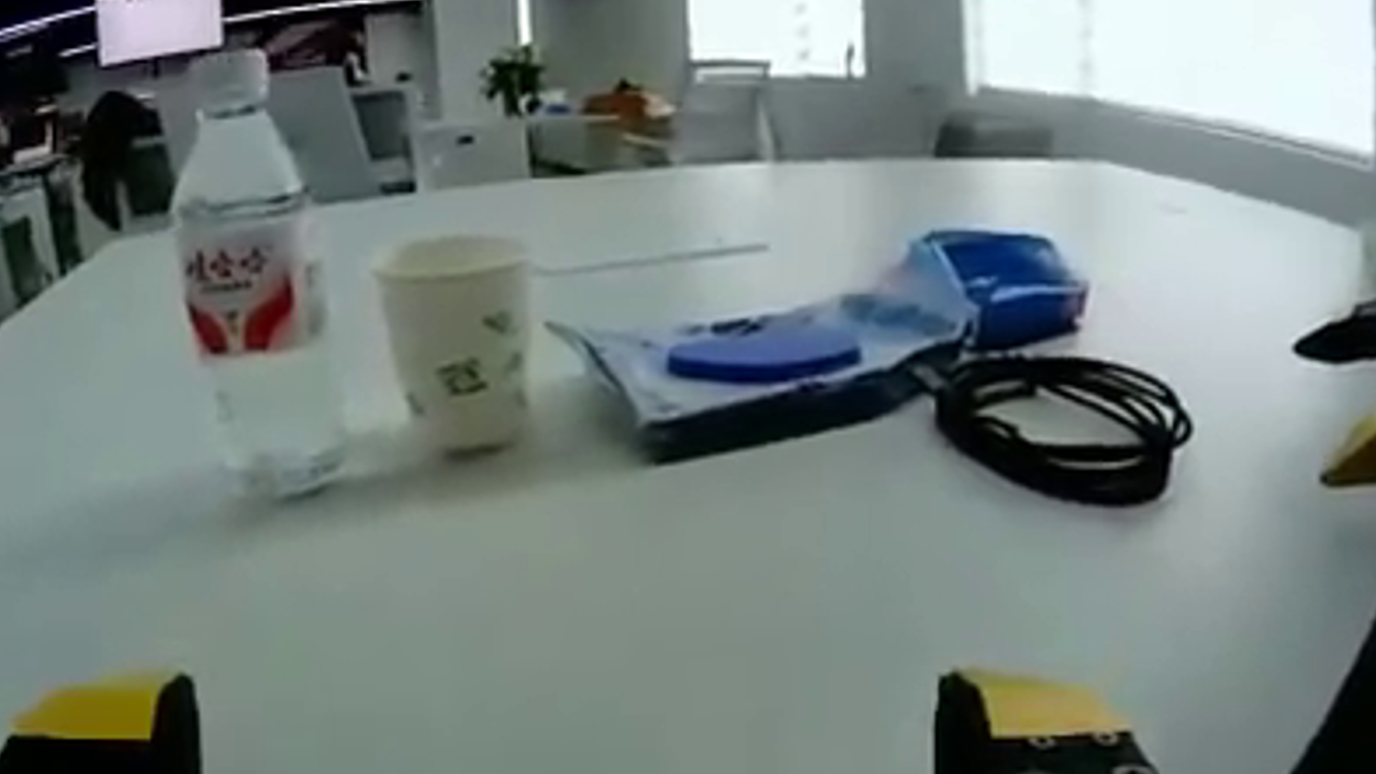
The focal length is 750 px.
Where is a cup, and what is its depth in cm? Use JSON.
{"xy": [453, 292], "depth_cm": 28.5}
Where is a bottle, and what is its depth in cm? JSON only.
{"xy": [253, 281], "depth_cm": 25.3}
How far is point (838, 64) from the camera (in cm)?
332.6
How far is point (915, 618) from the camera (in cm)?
20.3
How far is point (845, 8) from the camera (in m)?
3.191
